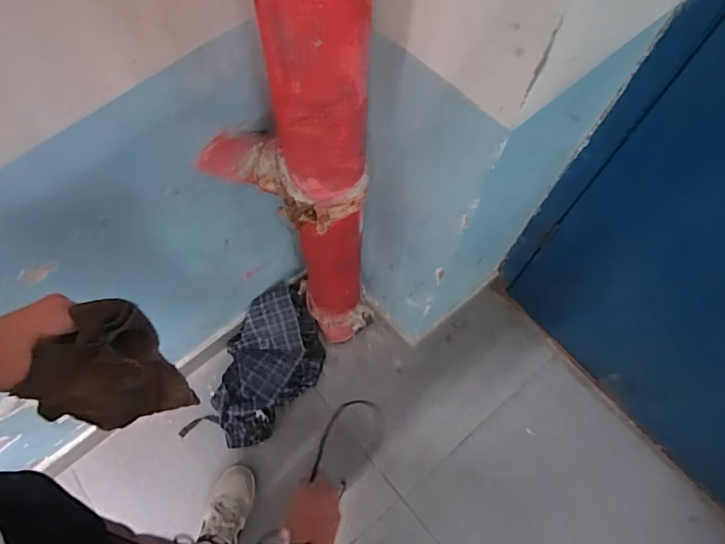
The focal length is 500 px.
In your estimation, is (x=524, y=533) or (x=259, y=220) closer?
(x=259, y=220)

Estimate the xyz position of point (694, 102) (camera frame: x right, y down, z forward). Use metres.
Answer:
(0.446, -0.229, 0.695)

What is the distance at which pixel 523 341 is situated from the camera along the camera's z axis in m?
1.284

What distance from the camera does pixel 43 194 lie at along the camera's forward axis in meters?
0.589

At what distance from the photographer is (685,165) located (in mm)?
772

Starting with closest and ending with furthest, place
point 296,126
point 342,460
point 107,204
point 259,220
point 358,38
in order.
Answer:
1. point 358,38
2. point 296,126
3. point 107,204
4. point 259,220
5. point 342,460

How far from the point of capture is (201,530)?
1.054m

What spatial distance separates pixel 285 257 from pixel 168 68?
645 mm

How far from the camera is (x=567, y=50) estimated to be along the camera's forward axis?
45.9 centimetres

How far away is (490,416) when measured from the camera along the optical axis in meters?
1.228

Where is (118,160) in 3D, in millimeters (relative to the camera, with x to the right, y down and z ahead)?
(-314, -144, 628)

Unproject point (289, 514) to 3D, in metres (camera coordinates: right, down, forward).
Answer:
(-0.085, 0.280, 0.574)

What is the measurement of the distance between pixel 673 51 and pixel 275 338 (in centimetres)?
91.8

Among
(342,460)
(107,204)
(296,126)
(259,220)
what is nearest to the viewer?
(296,126)

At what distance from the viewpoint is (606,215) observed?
3.008 ft

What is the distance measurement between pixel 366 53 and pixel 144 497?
108.0 cm

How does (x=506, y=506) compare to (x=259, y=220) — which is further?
(x=506, y=506)

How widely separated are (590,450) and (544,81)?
96.4cm

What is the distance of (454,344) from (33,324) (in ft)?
3.452

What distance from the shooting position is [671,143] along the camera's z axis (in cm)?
75.4

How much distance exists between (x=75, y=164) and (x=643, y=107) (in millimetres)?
762

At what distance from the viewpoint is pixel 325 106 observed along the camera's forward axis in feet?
1.714
